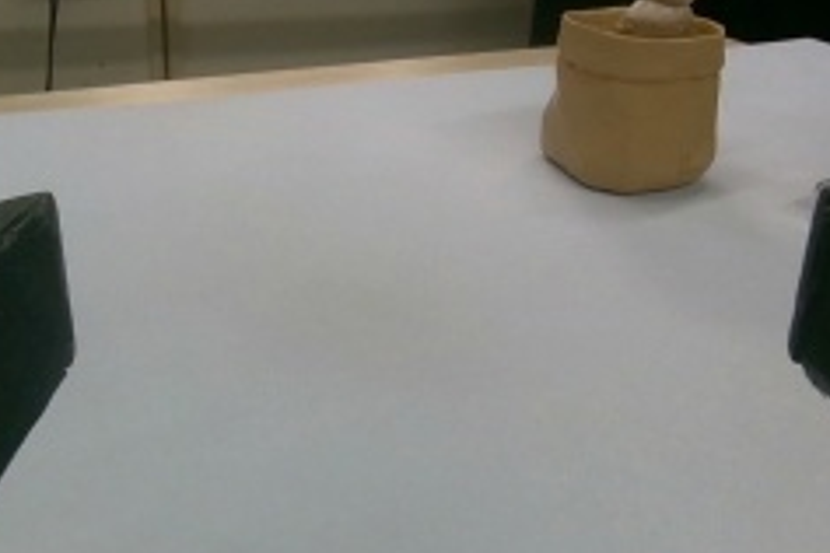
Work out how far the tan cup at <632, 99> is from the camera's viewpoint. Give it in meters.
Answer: 0.347 meters.
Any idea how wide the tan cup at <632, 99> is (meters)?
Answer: 0.075 meters.
